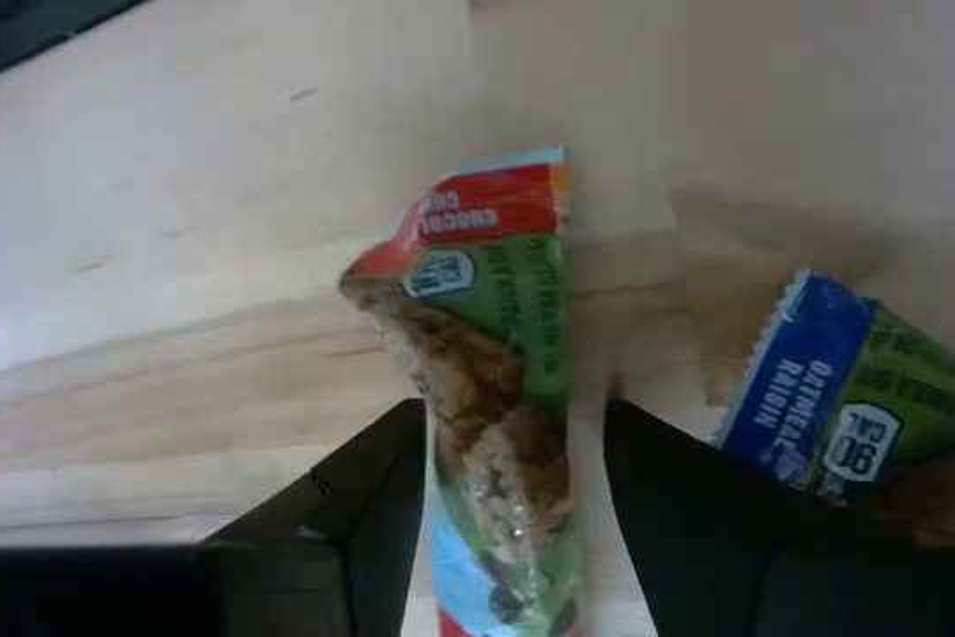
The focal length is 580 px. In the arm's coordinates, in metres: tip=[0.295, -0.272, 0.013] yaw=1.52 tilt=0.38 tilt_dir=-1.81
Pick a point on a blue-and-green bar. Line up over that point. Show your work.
Blue-and-green bar: at (849, 416)
Going straight down, the gripper lands at: (518, 424)
Gap right in the picture ≈ 0.051 m
Gap up in the picture ≈ 0.014 m
Picture right, in the arm's axes = (cos(yaw), sin(yaw)) = (cos(1.52), sin(1.52)) = (0.051, 0.999)
Picture up, in the arm's axes = (-sin(yaw), cos(yaw)) = (-0.999, 0.051)
Move = gap right × picture right + gap up × picture up = 0.051 × (0.051, 0.999) + 0.014 × (-0.999, 0.051) = (-0.011, 0.052) m
Goal = tip + move = (0.295, -0.272) + (-0.011, 0.052) = (0.284, -0.220) m
Distance to move = √((-0.011)² + 0.052²) = 0.053 m
Lined up to begin with (within 0.02 m)? 0.053 ≥ 0.02, so no
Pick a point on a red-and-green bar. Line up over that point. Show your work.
Red-and-green bar: at (496, 374)
Going straight down, the gripper lands at: (518, 424)
Gap right in the picture ≈ 0.000 m
Gap up in the picture ≈ 0.015 m
Picture right, in the arm's axes = (cos(yaw), sin(yaw)) = (cos(1.52), sin(1.52)) = (0.051, 0.999)
Picture up, in the arm's axes = (-sin(yaw), cos(yaw)) = (-0.999, 0.051)
Move = gap right × picture right + gap up × picture up = 0.000 × (0.051, 0.999) + 0.015 × (-0.999, 0.051) = (-0.015, 0.001) m
Goal = tip + move = (0.295, -0.272) + (-0.015, 0.001) = (0.280, -0.271) m
Distance to move = √((-0.015)² + 0.001²) = 0.015 m
Lined up to begin with (within 0.02 m)? 0.015 < 0.02, so yes
